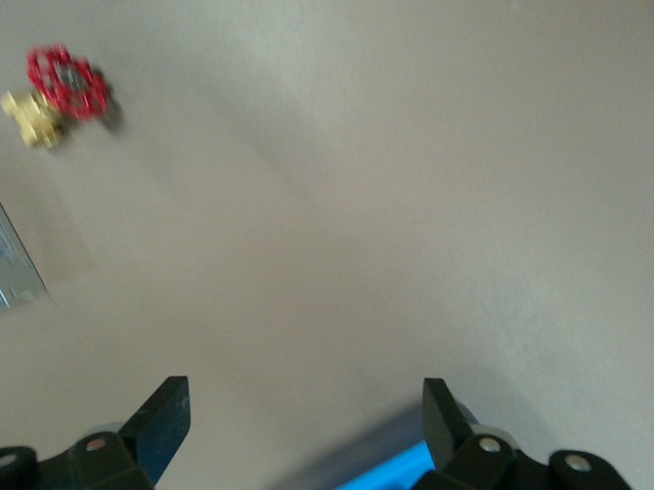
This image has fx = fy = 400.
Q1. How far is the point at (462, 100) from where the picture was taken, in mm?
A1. 289

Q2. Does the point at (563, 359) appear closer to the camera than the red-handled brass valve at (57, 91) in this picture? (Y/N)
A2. N

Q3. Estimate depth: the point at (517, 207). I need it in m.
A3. 0.303

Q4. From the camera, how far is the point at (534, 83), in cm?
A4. 28.3

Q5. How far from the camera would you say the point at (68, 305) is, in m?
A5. 0.351

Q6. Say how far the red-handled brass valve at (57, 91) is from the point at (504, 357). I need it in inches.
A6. 15.4

